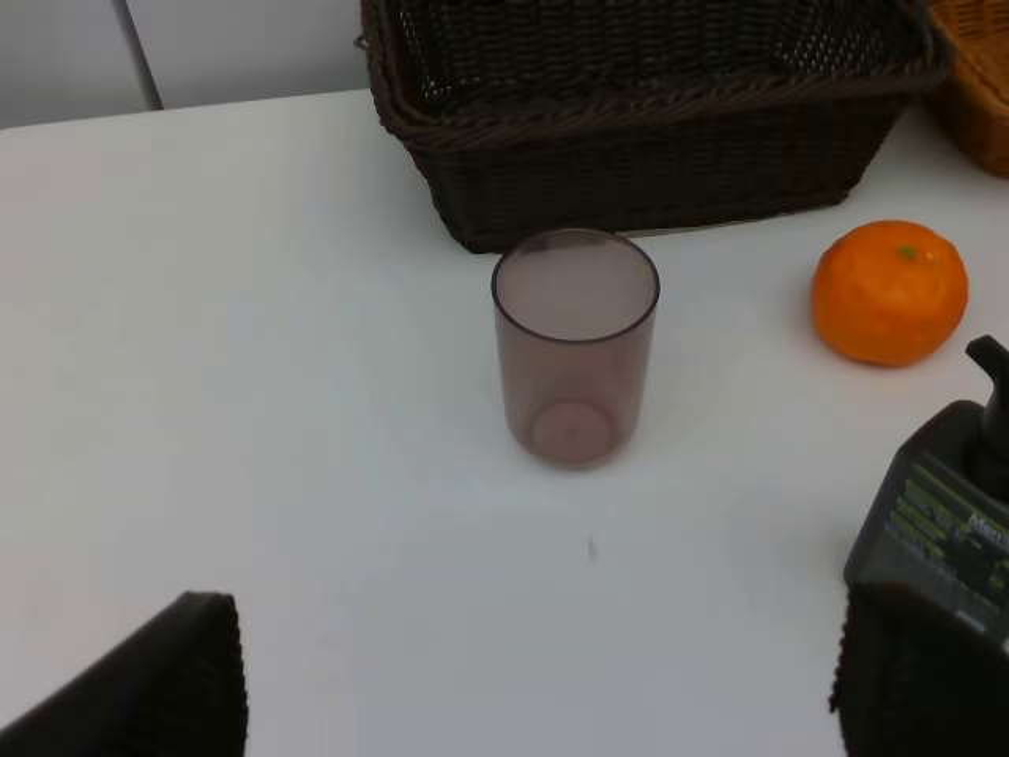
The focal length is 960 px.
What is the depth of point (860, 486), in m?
0.446
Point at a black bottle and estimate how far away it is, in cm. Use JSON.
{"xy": [937, 521], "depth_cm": 34.2}
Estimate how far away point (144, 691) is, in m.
0.091
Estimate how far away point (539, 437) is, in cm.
43.8
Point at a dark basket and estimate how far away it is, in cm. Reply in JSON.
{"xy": [662, 164], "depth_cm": 51.0}
